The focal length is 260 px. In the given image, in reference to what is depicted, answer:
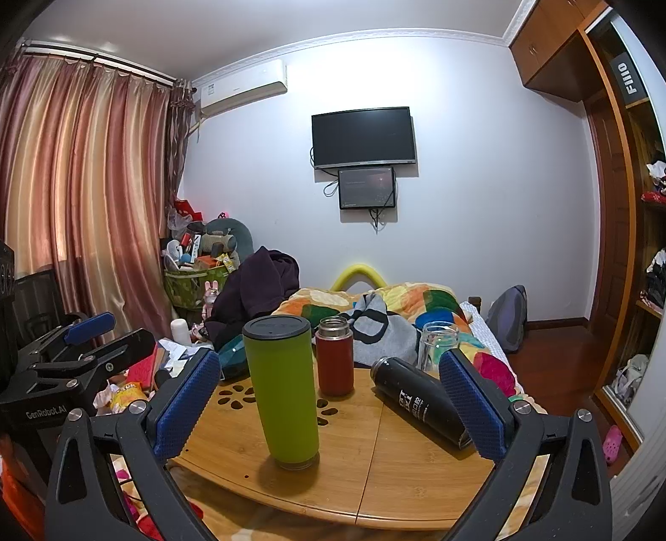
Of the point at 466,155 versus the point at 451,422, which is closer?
the point at 451,422

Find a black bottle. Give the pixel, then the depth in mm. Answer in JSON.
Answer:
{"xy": [420, 402], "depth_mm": 304}

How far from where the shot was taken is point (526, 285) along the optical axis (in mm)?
1684

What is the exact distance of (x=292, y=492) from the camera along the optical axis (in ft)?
0.669

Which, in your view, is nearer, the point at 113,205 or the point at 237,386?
the point at 237,386

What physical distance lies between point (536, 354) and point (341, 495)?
1.905m

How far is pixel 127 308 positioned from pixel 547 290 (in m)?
3.297

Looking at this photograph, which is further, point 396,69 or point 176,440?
point 396,69

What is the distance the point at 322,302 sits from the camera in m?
1.102

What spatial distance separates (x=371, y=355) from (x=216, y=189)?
2.121 m

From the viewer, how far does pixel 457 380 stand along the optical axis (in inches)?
3.62

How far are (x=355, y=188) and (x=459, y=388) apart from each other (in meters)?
1.831

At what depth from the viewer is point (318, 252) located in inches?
80.22

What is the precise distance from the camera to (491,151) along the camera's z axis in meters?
1.554

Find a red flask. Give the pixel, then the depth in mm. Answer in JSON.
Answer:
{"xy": [335, 357], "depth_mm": 391}

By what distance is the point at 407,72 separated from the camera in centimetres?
156.0

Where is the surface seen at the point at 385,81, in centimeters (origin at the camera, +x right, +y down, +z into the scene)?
(41.5, -147.5, 161.9)

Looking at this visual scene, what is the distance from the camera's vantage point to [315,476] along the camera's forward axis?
22.9cm

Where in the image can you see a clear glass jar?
(437, 342)

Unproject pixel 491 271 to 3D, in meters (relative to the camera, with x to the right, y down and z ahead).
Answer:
(1.218, 0.001, 1.739)
